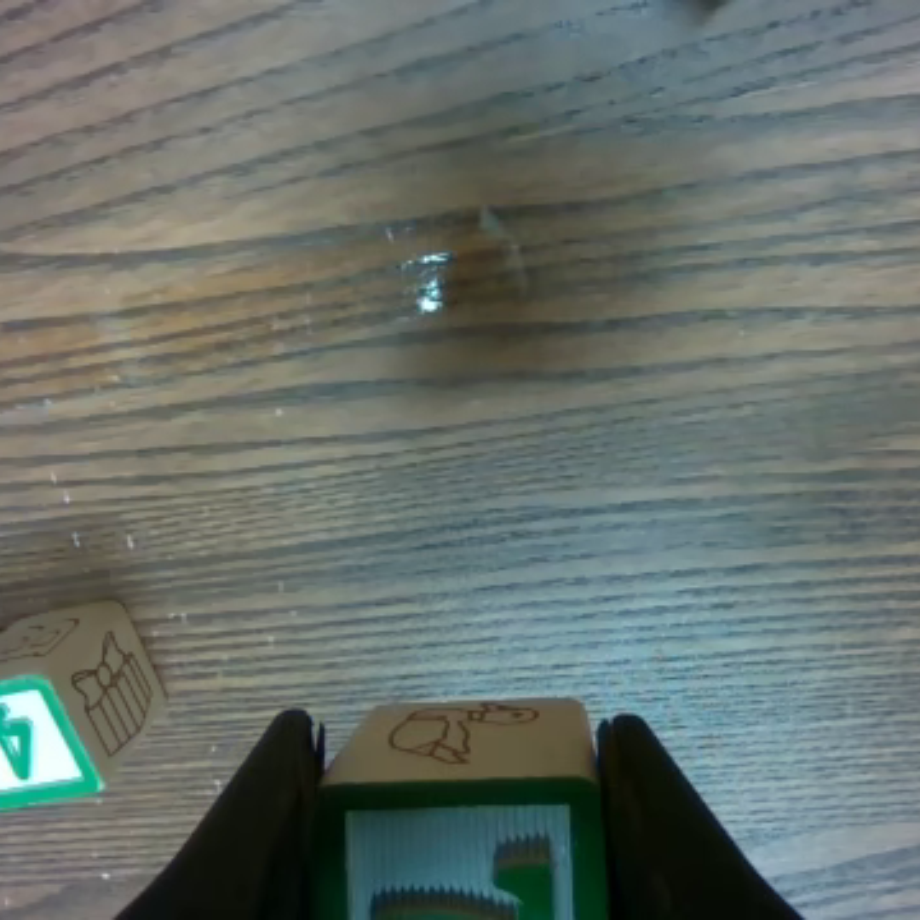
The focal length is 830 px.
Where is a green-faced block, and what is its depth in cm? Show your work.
Location: (458, 816)
Edges: (318, 808), (601, 808)
Size in the image = 601 - 318 = 283 px
Physical size ≈ 2.6 cm
Distance from the camera = focal length × physical size / size in the image = 830 × 2.6 / 283 = 7.6 cm
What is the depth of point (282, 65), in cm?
15.0
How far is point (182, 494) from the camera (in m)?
0.181
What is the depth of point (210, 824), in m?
0.068
